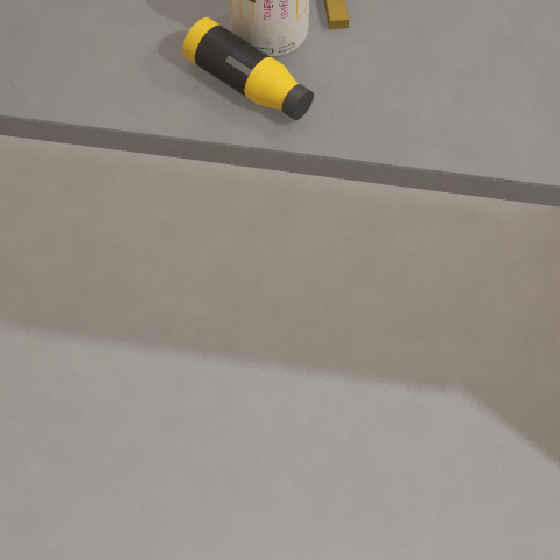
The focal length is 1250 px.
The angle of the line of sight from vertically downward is 32°.
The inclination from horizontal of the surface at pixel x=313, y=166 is 90°.
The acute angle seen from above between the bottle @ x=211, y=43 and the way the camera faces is 51°.
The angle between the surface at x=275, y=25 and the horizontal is 90°.
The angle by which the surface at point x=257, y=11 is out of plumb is 0°.
